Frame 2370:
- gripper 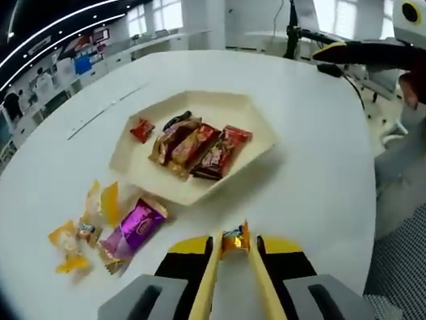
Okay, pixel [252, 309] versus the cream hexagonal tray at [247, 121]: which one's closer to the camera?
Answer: pixel [252, 309]
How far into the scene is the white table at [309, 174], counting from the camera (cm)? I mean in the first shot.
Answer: 18 cm
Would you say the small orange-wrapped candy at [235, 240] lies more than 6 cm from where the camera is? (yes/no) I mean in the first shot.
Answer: yes
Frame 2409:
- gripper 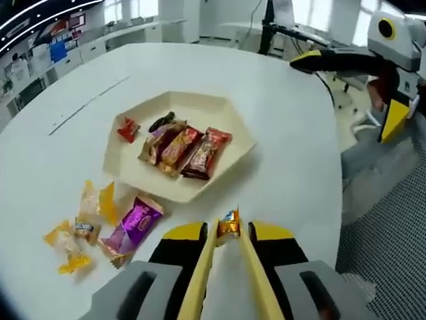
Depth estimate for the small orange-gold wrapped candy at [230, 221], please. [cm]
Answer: 12 cm
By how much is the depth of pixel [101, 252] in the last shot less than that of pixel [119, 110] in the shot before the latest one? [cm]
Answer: 22 cm
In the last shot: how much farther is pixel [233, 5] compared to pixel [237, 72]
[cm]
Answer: 253 cm
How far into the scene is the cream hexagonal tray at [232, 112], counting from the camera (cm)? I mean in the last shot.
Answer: 26 cm
